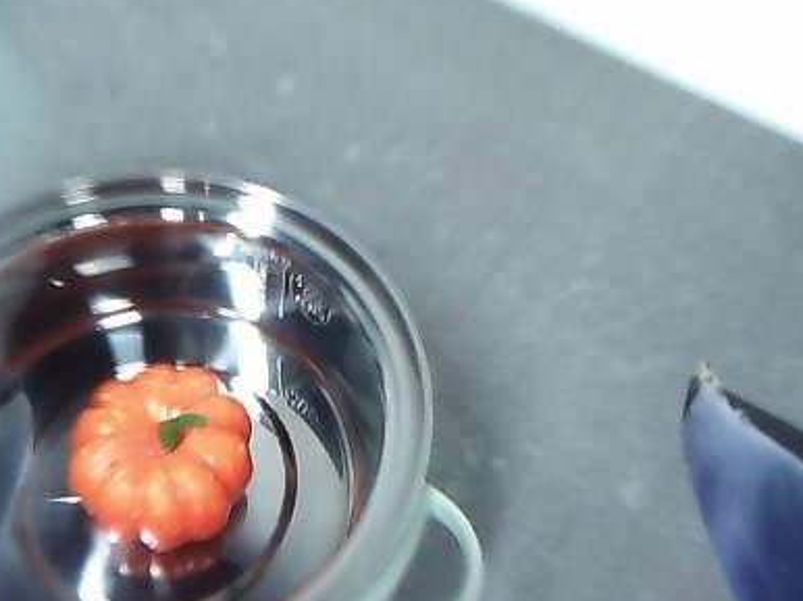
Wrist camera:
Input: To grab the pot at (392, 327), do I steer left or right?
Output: right
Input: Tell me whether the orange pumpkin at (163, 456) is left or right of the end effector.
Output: left
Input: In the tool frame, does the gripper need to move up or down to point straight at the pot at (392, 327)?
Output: down
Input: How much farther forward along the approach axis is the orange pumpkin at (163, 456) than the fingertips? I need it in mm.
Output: 218
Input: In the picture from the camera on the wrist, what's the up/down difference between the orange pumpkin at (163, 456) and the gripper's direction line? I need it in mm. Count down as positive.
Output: 165
